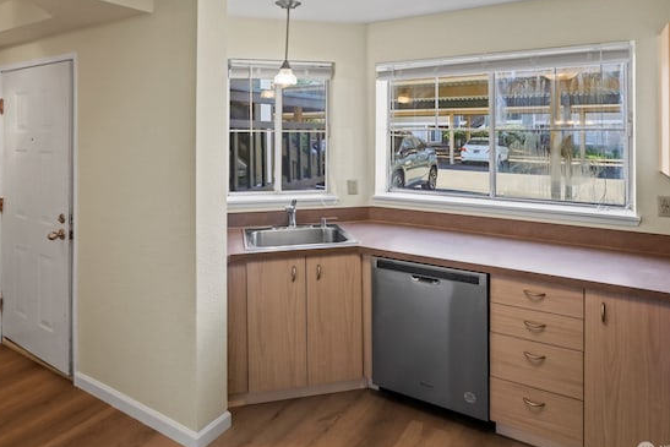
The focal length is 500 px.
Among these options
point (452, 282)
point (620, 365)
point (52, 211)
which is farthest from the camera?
point (52, 211)

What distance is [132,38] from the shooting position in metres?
2.54

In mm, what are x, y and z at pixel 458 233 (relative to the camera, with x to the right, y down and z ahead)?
(793, 62, 3222)

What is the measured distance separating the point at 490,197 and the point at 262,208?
1506 millimetres

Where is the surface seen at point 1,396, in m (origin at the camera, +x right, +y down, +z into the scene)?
(-1.91, 0.99, 2.91)

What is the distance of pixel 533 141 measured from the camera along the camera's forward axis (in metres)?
3.08

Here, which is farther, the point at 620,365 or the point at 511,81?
the point at 511,81

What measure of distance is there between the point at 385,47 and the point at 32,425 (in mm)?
3060

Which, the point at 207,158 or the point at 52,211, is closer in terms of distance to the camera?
the point at 207,158

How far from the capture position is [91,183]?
2.83m

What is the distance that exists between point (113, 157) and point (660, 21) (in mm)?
2942

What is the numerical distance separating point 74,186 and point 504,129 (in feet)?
8.64

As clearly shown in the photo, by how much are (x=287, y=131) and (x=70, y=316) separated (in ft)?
5.89

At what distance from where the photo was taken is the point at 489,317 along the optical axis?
2.46m

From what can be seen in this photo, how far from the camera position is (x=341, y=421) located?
2671 mm

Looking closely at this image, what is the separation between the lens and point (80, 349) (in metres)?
2.98

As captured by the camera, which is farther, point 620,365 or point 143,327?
point 143,327

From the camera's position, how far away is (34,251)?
3.25 m

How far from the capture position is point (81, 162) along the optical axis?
113 inches

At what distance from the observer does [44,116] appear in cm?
307

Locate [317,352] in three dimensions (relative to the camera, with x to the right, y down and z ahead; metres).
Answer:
(-0.10, 0.73, 2.86)

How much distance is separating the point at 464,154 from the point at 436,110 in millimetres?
363

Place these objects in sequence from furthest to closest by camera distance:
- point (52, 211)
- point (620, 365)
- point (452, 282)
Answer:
point (52, 211) → point (452, 282) → point (620, 365)
